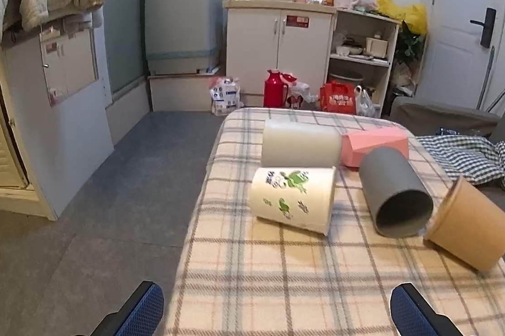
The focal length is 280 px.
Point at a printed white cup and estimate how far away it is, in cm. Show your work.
Position in the image: (297, 197)
Edge pixels: (249, 191), (332, 201)
Size in pixels = sqrt((332 - 249)**2 + (201 - 191)**2) = 84 px
Real size ~ 8.5 cm
Distance = focal length * real size / size in pixels = 280 * 8.5 / 84 = 28.3 cm
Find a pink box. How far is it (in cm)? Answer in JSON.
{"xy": [357, 144], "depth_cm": 37.8}
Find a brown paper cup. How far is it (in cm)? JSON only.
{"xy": [470, 225], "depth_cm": 23.7}
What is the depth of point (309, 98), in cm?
170.8
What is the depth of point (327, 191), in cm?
25.6
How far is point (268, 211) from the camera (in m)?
0.284
